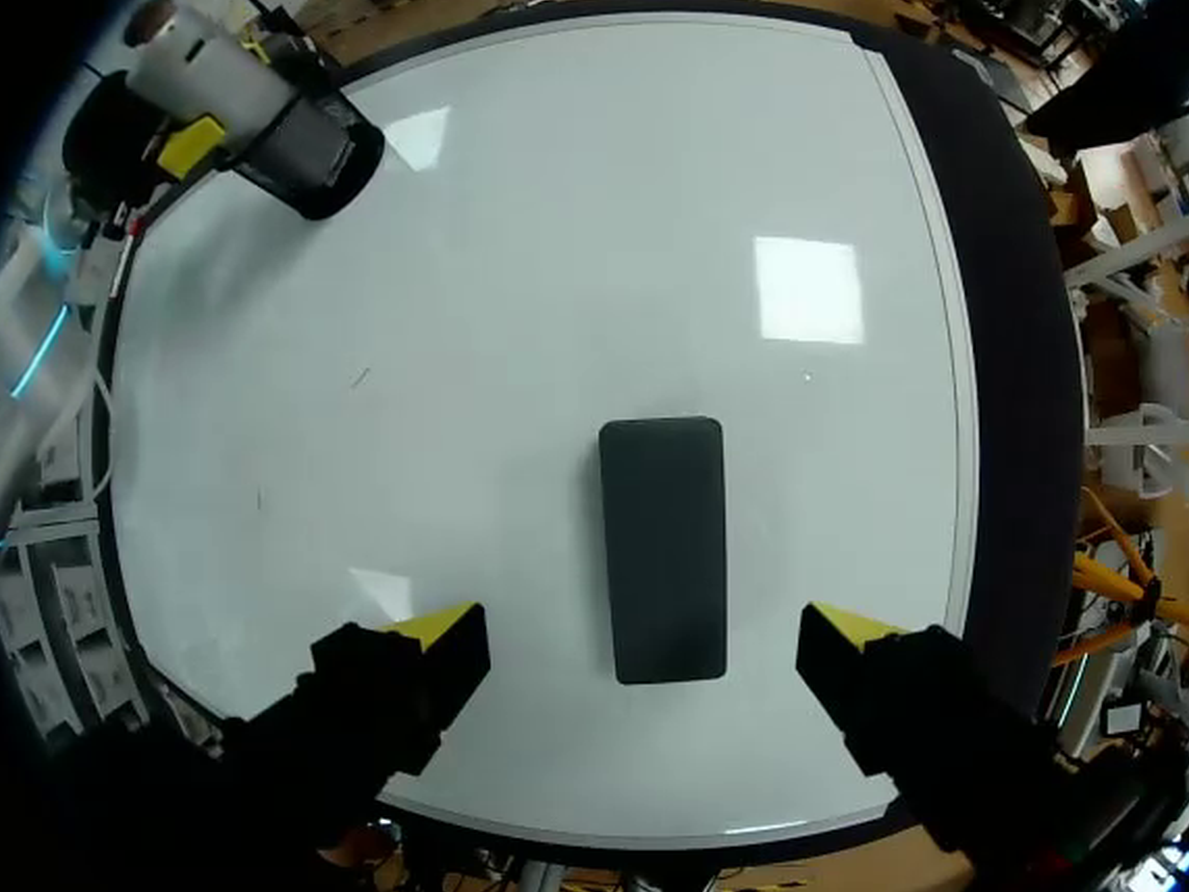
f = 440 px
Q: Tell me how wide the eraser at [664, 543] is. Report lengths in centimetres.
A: About 4.7 cm.
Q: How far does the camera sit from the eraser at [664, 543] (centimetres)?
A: About 16.6 cm.
